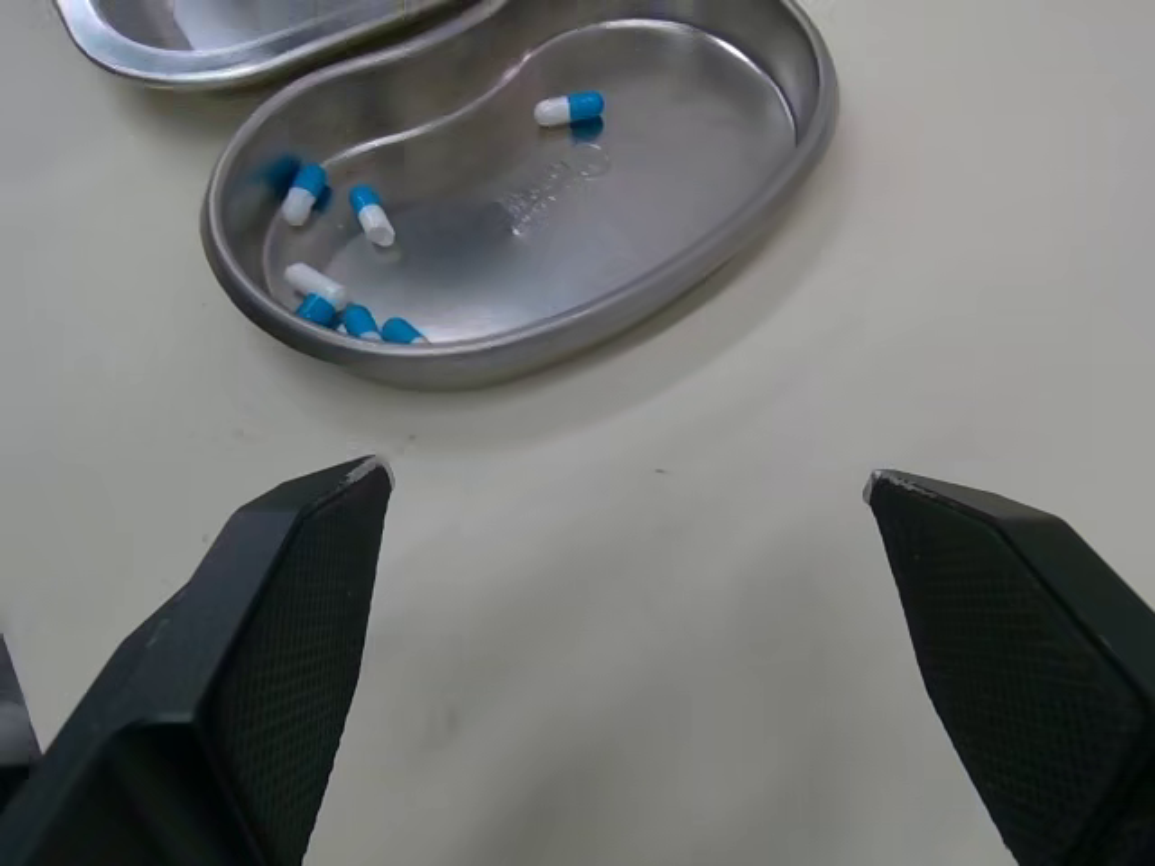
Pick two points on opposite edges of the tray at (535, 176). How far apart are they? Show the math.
True size ≈ 17.0 cm
Edges: (234, 301), (827, 55)
Size in pixels = √((827 − 234)² + (301 − 55)²) = 642 px
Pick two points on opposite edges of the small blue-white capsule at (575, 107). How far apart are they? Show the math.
True size ≈ 2.1 cm
Edges: (534, 116), (603, 102)
Size in pixels = √((603 − 534)² + (116 − 102)²) = 70 px
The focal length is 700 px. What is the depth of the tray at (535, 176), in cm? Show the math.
Depth = focal length × true size ÷ size in pixels = 700 × 17.0 ÷ 642 = 18.5 cm
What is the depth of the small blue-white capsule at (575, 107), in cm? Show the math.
Depth = focal length × true size ÷ size in pixels = 700 × 2.1 ÷ 70 = 21.0 cm
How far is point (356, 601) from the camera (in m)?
0.09
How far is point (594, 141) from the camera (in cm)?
21.3
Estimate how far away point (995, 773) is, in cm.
7.3
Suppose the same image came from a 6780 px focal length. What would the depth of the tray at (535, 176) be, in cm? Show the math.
Depth = focal length × true size ÷ size in pixels = 6780 × 17.0 ÷ 642 = 179.5 cm
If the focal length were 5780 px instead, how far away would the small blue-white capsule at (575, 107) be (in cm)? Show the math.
Depth = focal length × true size ÷ size in pixels = 5780 × 2.1 ÷ 70 = 173.4 cm
